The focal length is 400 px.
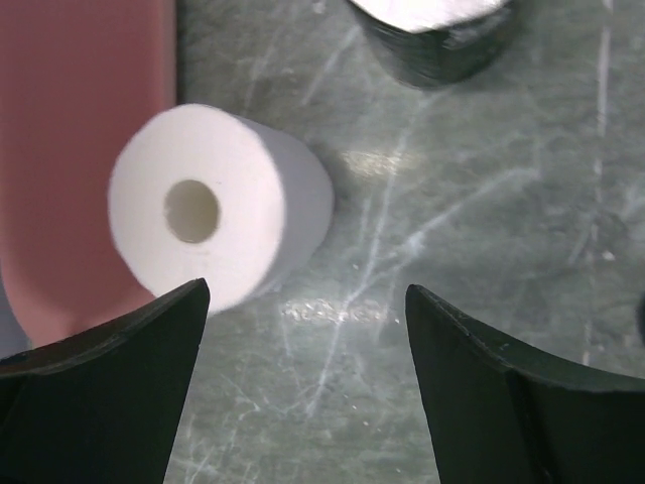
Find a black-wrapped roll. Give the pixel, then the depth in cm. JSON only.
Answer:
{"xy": [438, 40], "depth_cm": 17.9}

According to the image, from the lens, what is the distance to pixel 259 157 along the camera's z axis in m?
0.198

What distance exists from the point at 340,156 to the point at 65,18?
9.63 inches

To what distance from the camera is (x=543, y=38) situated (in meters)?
0.244

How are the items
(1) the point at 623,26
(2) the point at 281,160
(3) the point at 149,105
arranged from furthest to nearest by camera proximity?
(3) the point at 149,105 > (1) the point at 623,26 > (2) the point at 281,160

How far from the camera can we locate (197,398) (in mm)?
355

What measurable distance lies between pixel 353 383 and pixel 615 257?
20.1 cm

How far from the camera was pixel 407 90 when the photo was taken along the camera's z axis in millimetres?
270

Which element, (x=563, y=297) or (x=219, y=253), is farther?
(x=563, y=297)

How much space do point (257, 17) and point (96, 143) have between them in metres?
0.162

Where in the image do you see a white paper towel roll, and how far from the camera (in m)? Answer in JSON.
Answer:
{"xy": [217, 218], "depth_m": 0.215}

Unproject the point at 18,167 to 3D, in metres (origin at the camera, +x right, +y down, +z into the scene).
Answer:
(-0.264, -0.067, 0.341)

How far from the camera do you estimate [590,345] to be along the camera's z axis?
25.9cm

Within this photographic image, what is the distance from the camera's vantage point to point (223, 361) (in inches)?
13.43

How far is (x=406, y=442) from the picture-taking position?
30.4cm

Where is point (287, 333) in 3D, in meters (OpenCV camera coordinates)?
(-0.027, 0.072, 0.320)

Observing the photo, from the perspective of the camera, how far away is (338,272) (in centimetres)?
30.1

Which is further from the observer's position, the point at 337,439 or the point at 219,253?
the point at 337,439

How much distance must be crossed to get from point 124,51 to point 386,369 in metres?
0.314
